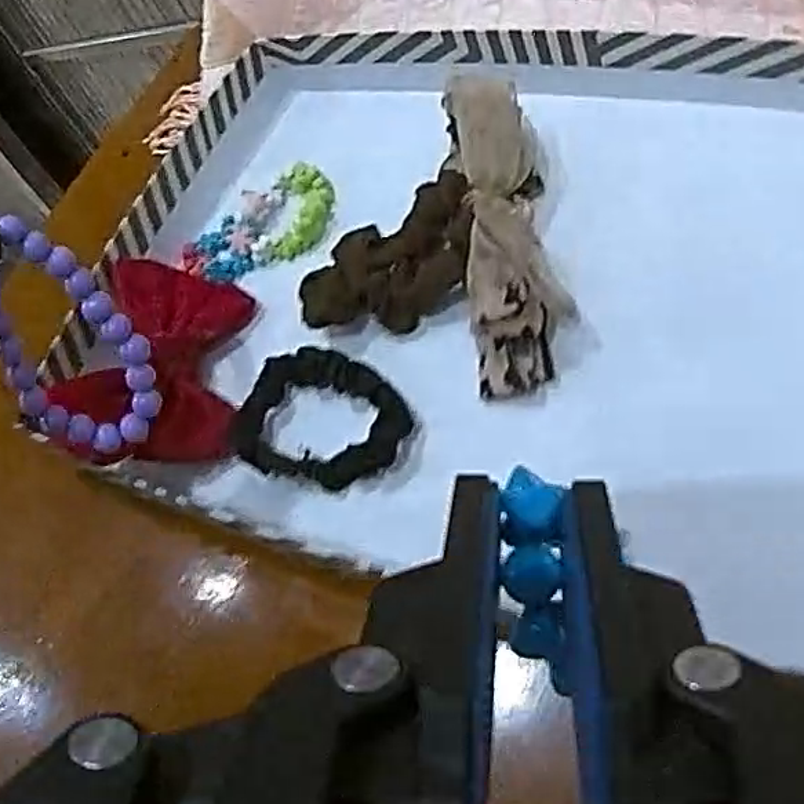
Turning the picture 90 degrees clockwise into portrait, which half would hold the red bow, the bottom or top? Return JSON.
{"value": "top"}

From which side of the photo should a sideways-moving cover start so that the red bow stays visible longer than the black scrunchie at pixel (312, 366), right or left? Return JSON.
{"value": "right"}

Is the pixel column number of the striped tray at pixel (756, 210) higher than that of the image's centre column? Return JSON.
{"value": "yes"}

